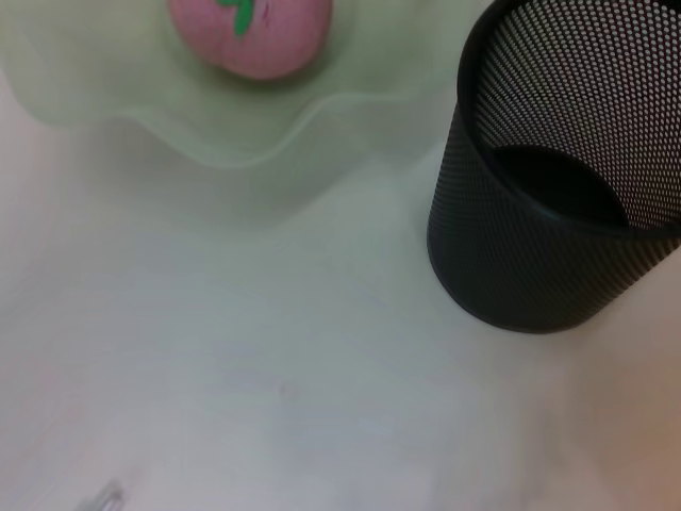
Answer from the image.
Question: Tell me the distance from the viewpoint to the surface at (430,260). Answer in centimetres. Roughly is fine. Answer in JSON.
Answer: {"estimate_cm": 26}

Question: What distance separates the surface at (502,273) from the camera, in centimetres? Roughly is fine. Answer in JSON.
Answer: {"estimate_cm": 20}

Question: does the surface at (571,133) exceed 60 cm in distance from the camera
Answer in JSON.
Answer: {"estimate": false}

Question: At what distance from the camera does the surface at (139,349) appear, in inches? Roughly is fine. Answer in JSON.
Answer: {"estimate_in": 10}

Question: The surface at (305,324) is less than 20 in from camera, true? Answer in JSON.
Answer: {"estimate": true}

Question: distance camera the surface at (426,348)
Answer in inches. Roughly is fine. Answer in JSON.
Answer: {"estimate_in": 10}

